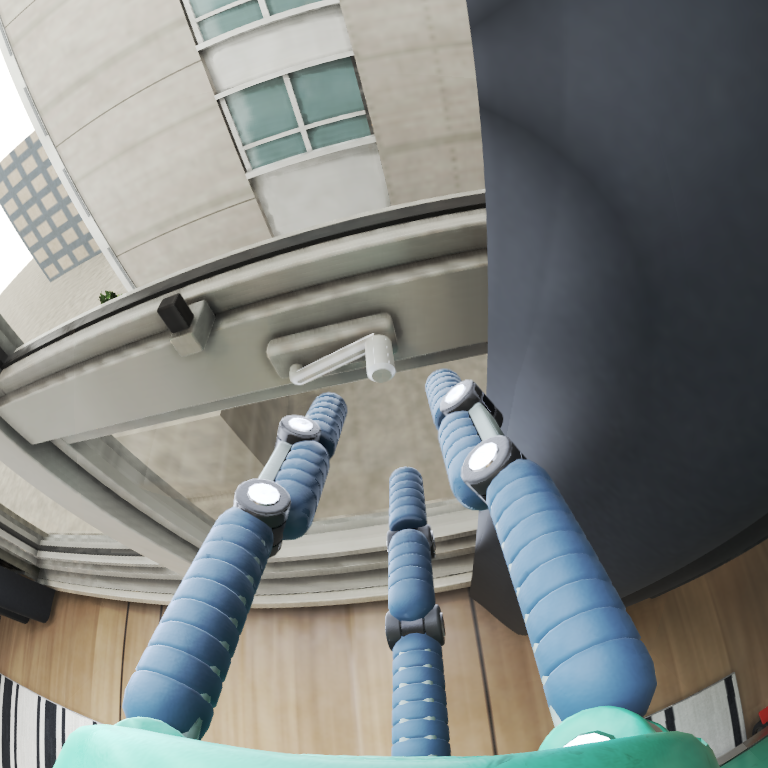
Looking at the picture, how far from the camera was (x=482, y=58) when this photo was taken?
0.266 feet

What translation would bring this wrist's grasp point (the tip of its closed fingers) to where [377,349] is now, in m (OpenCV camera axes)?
(-0.007, -0.043, 0.057)

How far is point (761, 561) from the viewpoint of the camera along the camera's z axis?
523 mm

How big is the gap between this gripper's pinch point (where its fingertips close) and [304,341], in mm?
122

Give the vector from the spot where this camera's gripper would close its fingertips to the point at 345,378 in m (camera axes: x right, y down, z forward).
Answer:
(-0.037, -0.028, 0.175)

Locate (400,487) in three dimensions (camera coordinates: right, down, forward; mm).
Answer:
(7, 45, 169)

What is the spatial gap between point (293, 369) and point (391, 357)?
74mm

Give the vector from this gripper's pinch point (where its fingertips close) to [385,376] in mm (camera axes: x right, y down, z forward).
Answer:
(-3, -28, 55)

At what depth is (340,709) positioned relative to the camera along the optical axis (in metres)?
0.579

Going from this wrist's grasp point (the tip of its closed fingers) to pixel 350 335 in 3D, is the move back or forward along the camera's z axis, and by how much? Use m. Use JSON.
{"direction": "forward", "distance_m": 0.092}

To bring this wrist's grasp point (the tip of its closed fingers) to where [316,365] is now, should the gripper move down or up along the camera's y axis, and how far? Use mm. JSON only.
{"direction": "up", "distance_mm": 35}

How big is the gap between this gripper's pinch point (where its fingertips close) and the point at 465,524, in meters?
0.568

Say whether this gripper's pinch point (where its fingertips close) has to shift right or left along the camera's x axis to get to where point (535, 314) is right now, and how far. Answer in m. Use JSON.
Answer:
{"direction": "right", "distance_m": 0.051}

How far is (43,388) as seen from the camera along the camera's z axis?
284 millimetres

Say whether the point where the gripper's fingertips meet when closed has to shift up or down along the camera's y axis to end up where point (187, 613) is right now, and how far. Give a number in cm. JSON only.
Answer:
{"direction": "down", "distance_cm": 1.9}

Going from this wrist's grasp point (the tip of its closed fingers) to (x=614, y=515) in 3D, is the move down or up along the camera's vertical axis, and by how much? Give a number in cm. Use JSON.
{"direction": "down", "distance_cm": 3.7}

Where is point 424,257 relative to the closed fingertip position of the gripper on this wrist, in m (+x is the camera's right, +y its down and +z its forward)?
(0.023, -0.108, 0.089)

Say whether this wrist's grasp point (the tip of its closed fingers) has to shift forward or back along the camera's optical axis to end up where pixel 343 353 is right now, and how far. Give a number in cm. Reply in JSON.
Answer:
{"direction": "forward", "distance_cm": 7.7}
